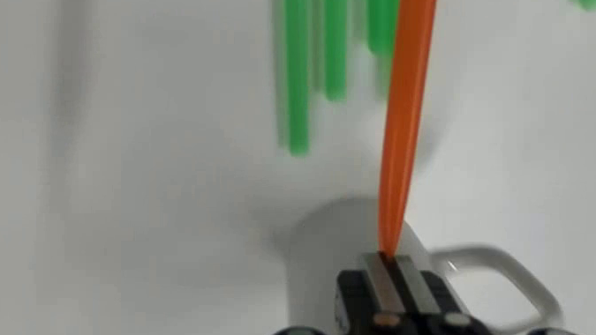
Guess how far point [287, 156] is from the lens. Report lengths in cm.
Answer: 27 cm
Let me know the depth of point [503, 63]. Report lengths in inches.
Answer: 10 in
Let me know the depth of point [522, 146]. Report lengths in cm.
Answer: 29 cm
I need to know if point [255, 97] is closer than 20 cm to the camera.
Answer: No
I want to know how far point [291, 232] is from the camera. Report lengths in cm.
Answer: 30 cm
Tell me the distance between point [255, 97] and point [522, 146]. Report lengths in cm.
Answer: 13 cm
